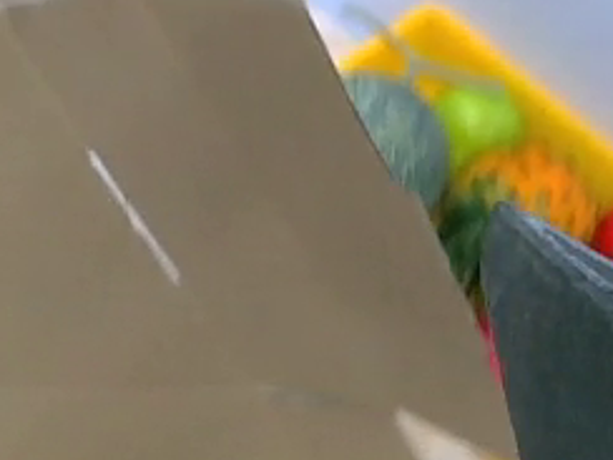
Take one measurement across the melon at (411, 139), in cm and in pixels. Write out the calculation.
Actual span ≈ 9.3 cm
Endpoints: (373, 73), (442, 193)
Apparent span = √((442 − 373)² + (193 − 73)²) = 138 px
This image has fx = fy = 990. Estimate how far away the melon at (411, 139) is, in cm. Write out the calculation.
Depth = focal length × actual span ÷ apparent span = 990 × 9.3 ÷ 138 = 66.7 cm
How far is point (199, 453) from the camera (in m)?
0.420
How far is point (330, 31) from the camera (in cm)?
85.9
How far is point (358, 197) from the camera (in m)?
0.275
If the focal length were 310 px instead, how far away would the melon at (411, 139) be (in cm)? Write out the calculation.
Depth = focal length × actual span ÷ apparent span = 310 × 9.3 ÷ 138 = 20.9 cm
